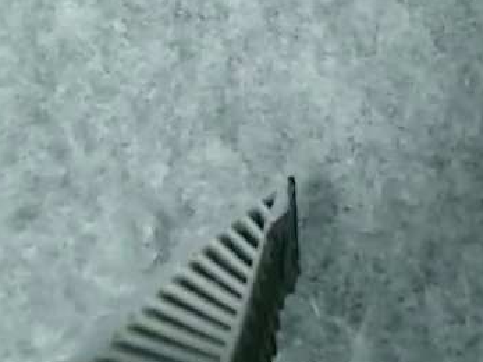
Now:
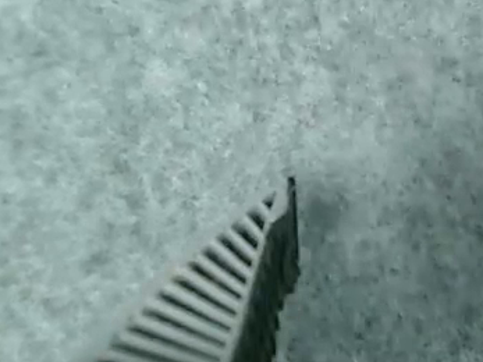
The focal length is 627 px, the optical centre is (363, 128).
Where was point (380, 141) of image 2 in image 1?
[321, 73]
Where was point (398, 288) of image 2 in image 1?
[353, 226]
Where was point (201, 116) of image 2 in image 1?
[121, 58]
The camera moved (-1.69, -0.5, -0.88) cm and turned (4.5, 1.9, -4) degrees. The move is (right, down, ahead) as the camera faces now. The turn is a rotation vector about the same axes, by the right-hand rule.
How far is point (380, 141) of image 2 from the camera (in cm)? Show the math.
In image 1: (321, 73)
Lens distortion: small
Without the rotation = (321, 73) rotated by (-4.5, -1.9, 4) degrees = (302, 119)
Parallax in x = 302 - 380 = -78 px
Pixels from centre = 302 - 363 = -61 px
Depth = (focal length * move right - pixels from centre * move ahead) / parallax = (627 * (-1.69) - (-61) * (-0.88)) / (-78) = (-1059.63 - 53.68) / (-78) = -1113.31 / (-78) = 14.3 cm
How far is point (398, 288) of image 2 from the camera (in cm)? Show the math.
In image 1: (353, 226)
Lens distortion: small
Without the rotation = (353, 226) rotated by (-4.5, -1.9, 4) degrees = (323, 276)
Parallax in x = 323 - 398 = -75 px
Pixels from centre = 323 - 363 = -40 px
Depth = (focal length * move right - pixels from centre * move ahead) / parallax = (627 * (-1.69) - (-40) * (-0.88)) / (-75) = (-1059.63 - 35.2) / (-75) = -1094.83 / (-75) = 14.6 cm
